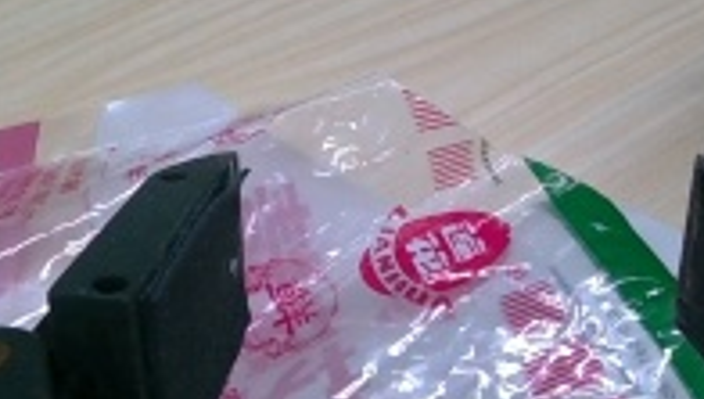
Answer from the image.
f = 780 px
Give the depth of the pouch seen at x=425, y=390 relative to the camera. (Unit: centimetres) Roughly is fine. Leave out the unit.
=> 13
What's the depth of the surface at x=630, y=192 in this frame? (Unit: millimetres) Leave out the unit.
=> 197
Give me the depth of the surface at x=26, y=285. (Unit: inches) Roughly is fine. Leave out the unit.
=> 6
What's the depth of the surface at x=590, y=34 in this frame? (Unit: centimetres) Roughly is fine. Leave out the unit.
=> 24
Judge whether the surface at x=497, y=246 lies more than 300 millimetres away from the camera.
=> No
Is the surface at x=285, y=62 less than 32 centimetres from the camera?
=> Yes
